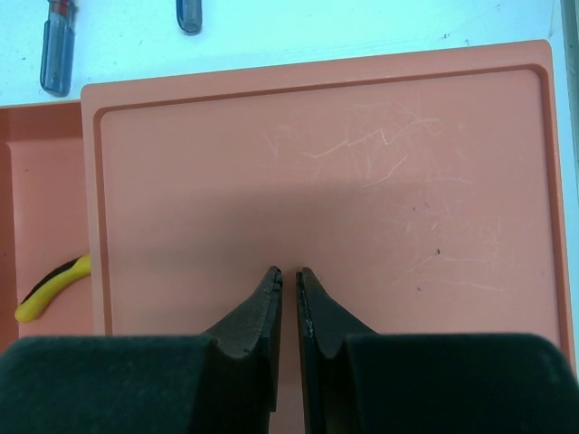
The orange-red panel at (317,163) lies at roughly 5.7 inches from the camera.
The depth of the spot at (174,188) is 5.9 inches.
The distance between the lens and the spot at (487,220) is 5.4 inches.
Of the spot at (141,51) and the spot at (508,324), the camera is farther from the spot at (141,51).
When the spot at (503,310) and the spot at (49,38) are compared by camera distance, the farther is the spot at (49,38).
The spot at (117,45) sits 12.1 inches from the camera.
